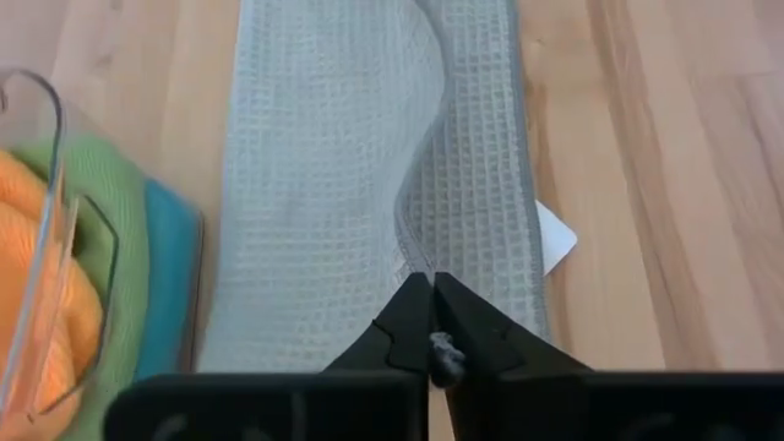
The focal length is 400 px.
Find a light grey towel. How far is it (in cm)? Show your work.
Pixel: (376, 175)
Opposite edges: (224, 185), (529, 185)
Span in pixels = 529 − 224 = 305 px
Physical span ≈ 18.0 cm
Depth = focal length × physical span / span in pixels = 400 × 18.0 / 305 = 23.6 cm
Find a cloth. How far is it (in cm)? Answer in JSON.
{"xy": [71, 350], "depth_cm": 15.0}
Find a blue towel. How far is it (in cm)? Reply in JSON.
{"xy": [173, 218], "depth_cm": 21.1}
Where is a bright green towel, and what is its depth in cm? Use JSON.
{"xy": [102, 175], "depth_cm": 17.6}
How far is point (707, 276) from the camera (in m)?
0.196
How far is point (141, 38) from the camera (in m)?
0.285
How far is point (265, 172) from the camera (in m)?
0.241
